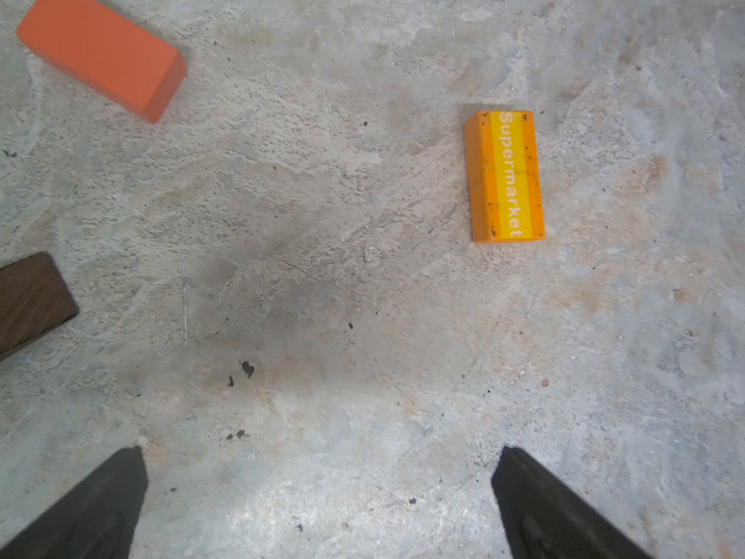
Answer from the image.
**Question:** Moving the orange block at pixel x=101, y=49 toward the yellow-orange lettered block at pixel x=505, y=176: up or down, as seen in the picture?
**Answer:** down

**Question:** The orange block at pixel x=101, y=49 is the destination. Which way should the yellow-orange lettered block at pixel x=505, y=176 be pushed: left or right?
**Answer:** left

